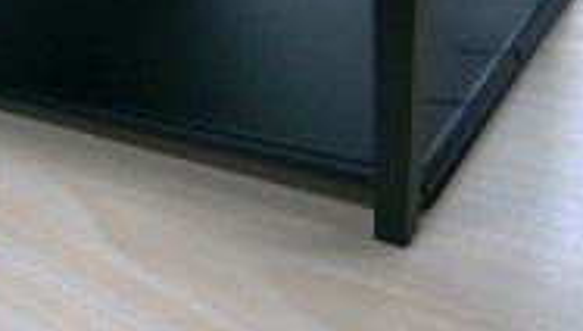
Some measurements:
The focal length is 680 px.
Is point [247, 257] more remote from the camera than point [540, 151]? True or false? False.
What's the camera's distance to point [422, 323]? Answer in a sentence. That's 8.0 inches.
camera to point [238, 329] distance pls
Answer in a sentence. I'd say 8.0 inches.
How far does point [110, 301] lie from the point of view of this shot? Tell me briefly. Depth: 8.6 inches.
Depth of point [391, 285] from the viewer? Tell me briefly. Roughly 8.5 inches from the viewpoint.
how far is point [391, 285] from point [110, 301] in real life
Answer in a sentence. It comes to 3.6 inches.
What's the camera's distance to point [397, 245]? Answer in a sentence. It's about 9.1 inches away.
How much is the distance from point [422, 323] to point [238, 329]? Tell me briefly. Roughly 2.2 inches in a straight line.
